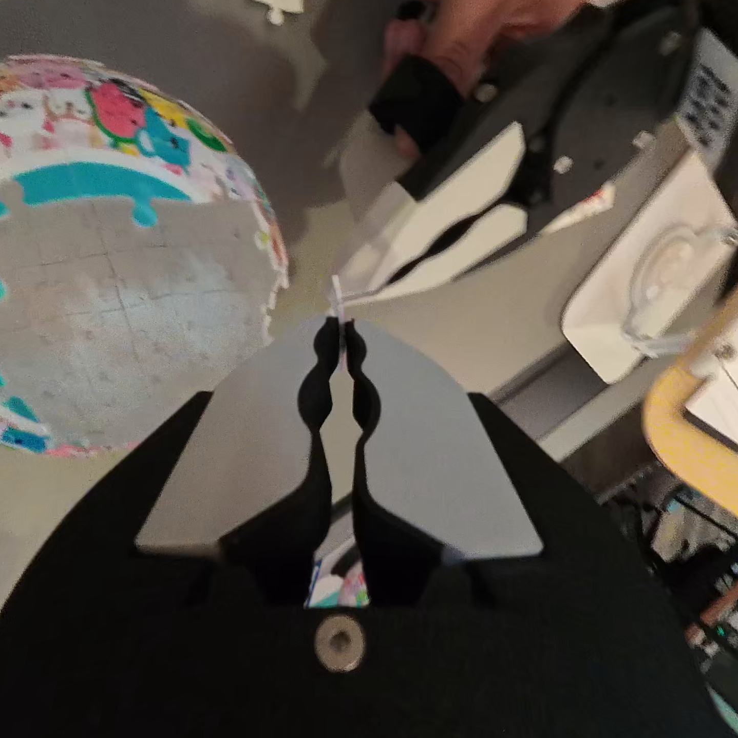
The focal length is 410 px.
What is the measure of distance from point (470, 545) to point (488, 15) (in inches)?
6.99

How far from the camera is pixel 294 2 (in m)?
0.188

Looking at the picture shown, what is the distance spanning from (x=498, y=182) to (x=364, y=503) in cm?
13.5

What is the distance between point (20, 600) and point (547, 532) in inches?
3.03

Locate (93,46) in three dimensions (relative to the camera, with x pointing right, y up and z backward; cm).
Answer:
(-11.7, 13.6, -16.3)

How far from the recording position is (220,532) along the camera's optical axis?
0.064 m

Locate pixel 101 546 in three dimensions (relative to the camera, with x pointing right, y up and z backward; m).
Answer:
(-0.041, -0.027, -0.061)

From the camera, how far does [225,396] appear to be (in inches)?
3.57

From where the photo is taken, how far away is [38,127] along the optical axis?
85 millimetres

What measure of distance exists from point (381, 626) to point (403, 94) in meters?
0.163

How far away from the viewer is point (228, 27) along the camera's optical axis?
0.182 meters

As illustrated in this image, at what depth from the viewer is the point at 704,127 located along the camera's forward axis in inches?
5.95

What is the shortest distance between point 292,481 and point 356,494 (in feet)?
0.038

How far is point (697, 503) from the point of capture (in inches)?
129.31

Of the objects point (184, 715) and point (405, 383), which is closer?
point (184, 715)

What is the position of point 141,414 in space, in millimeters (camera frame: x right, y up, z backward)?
(-65, -13, -114)

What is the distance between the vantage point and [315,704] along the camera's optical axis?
0.045 meters

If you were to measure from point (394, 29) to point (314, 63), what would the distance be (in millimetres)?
44

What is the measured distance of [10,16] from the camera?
147 millimetres
